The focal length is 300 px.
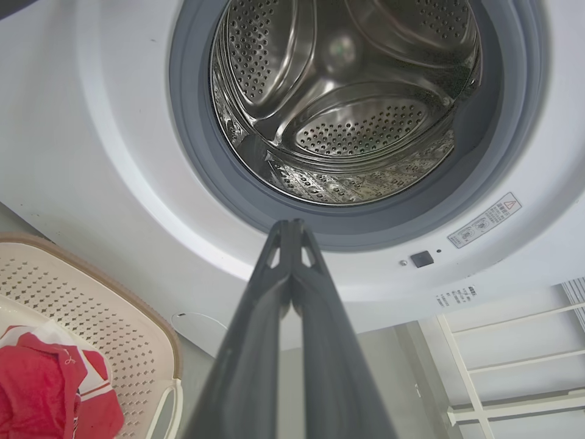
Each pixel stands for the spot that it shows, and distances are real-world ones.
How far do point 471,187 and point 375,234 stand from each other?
116 mm

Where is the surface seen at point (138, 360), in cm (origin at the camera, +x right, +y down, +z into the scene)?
(-22.5, 20.6, 44.0)

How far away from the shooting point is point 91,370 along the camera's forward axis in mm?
423

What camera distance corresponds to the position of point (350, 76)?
0.608 m

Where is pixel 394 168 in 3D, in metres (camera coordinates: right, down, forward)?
(0.229, -0.114, 0.667)

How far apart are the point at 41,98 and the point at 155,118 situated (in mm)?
115

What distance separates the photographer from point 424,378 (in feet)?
5.288

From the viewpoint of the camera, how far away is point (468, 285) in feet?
1.205

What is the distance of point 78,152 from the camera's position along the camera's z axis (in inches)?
13.12

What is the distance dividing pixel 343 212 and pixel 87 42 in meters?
0.340

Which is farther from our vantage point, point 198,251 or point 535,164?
point 198,251

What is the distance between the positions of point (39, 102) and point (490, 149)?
0.455 metres

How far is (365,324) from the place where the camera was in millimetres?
449

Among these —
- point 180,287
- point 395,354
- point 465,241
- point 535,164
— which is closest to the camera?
point 535,164

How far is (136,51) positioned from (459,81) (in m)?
0.587

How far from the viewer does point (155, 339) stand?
1.402ft

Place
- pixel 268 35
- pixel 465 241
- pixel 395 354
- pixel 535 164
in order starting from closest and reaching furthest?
pixel 535 164 → pixel 465 241 → pixel 268 35 → pixel 395 354

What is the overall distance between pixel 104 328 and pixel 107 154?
0.256 m

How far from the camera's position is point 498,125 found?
0.262 m

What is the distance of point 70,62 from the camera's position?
27.0cm

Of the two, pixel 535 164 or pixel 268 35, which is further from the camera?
pixel 268 35

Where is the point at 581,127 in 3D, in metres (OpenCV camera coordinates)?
(0.255, -0.081, 0.250)

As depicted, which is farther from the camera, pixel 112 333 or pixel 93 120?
pixel 112 333
